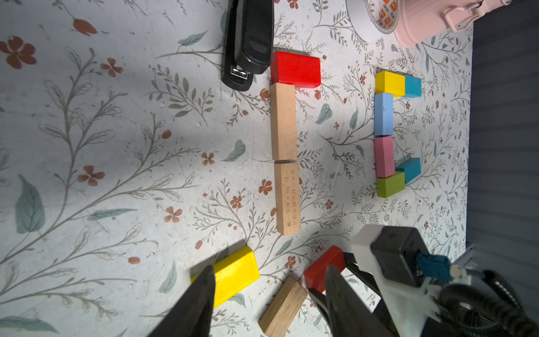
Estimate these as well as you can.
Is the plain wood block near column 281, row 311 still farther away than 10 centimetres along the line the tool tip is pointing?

no

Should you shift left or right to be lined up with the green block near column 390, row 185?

right

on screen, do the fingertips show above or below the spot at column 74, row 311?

above

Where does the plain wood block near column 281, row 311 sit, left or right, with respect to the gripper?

right

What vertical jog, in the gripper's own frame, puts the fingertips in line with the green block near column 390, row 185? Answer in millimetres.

74 millimetres down

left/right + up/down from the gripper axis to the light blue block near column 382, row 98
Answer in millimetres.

174 millimetres right / 46 millimetres up

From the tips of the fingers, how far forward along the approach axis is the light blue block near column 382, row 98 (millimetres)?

~239 millimetres

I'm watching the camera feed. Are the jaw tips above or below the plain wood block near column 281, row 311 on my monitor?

above

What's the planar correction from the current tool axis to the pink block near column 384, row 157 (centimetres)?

18.2 centimetres right / 3.1 centimetres down

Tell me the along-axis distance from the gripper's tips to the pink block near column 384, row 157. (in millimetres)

~208 millimetres

